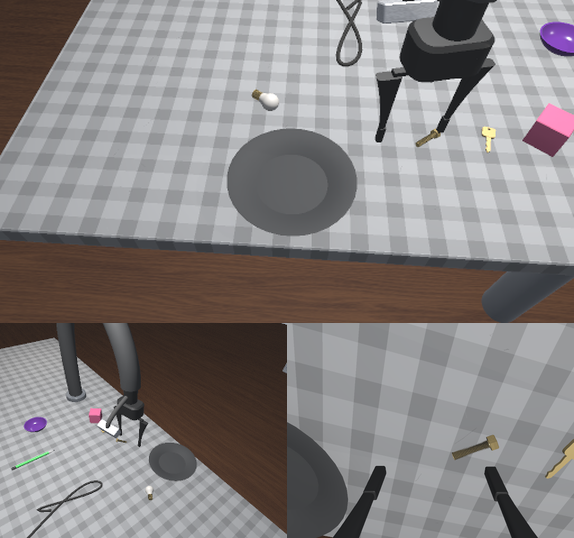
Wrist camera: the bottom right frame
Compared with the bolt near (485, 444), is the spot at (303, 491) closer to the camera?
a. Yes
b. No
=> b
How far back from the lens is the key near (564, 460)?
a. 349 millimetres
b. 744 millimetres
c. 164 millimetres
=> c
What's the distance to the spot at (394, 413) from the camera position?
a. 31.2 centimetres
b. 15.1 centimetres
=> b
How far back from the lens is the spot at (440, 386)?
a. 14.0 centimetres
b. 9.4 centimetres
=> a
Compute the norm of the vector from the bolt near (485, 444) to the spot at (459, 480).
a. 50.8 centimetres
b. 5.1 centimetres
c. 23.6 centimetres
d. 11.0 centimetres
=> b
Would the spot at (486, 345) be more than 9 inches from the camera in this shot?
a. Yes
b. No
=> b
